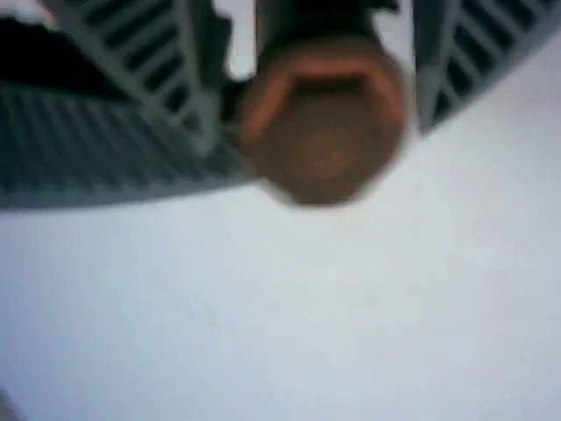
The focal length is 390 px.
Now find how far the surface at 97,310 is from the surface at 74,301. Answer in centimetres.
approx 1.1 centimetres

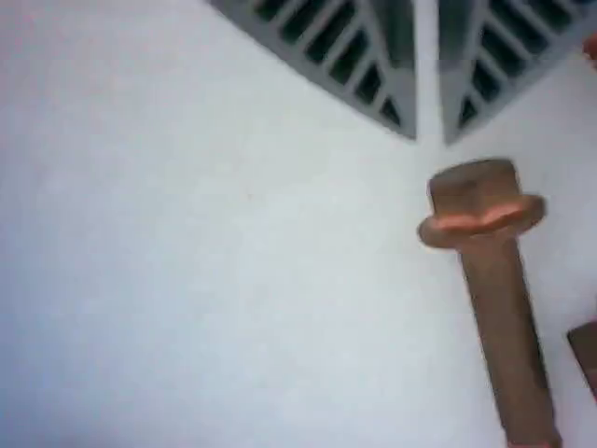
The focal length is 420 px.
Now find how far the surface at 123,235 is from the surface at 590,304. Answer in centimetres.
approx 16.8 centimetres

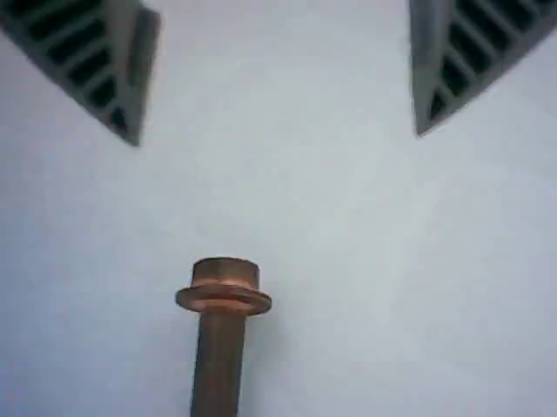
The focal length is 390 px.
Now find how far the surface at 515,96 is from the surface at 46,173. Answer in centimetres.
approx 22.4 centimetres

